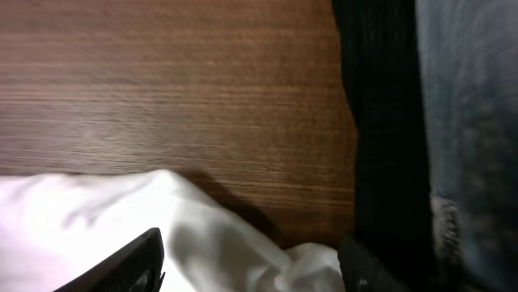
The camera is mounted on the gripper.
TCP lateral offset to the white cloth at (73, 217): 9.0 centimetres to the left.
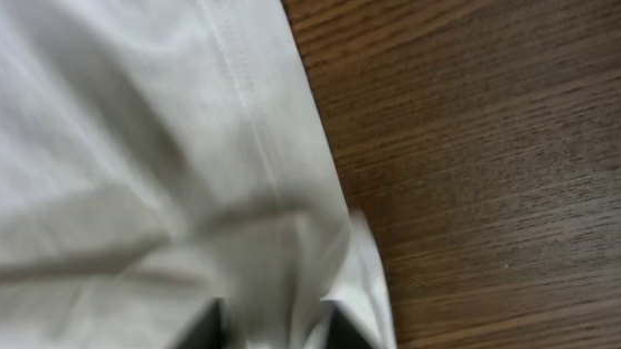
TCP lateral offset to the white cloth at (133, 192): 6.0 centimetres to the left.
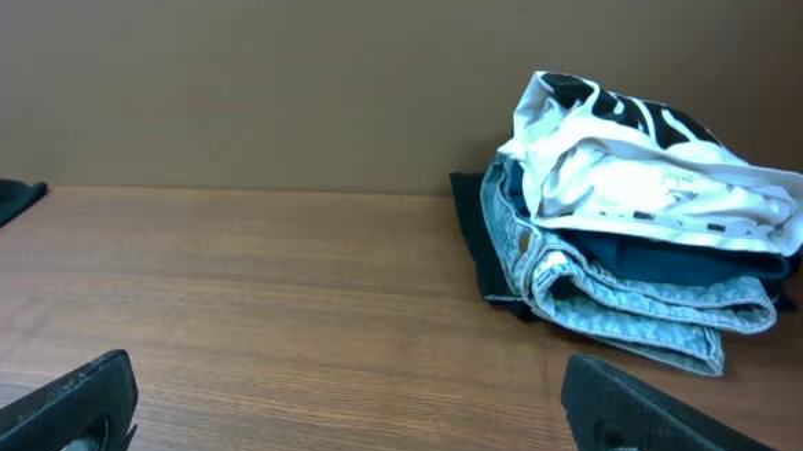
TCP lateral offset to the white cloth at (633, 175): 21.3 centimetres to the right.
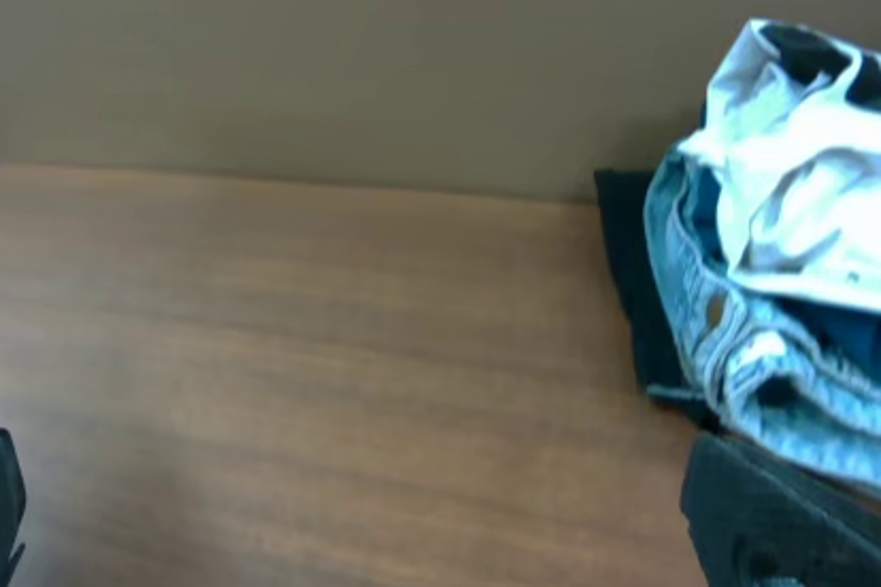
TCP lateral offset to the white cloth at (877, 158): 24.4 centimetres to the right.
